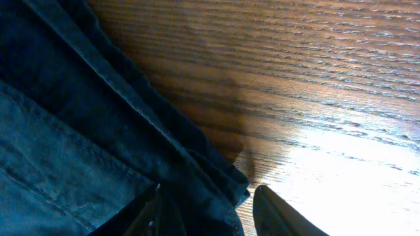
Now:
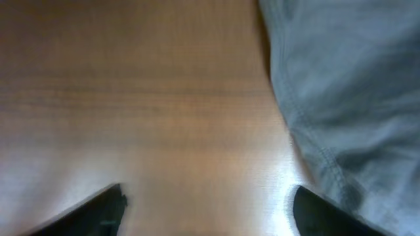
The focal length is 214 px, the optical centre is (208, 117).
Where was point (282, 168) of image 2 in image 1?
out of view
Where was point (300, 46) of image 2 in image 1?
out of view
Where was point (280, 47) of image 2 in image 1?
out of view
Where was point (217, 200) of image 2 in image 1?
out of view
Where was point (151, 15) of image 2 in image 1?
out of view
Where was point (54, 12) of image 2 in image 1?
out of view
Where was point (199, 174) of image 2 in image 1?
out of view
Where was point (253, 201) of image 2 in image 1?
out of view
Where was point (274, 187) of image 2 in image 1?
out of view
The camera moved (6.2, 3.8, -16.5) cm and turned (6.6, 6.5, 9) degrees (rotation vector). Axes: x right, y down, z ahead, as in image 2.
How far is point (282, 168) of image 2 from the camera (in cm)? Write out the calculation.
In image 1: out of view, so can't triangulate
Depth ~ 27.2 cm
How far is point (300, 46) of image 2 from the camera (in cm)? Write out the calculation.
In image 1: out of view, so can't triangulate
Depth ~ 23.8 cm
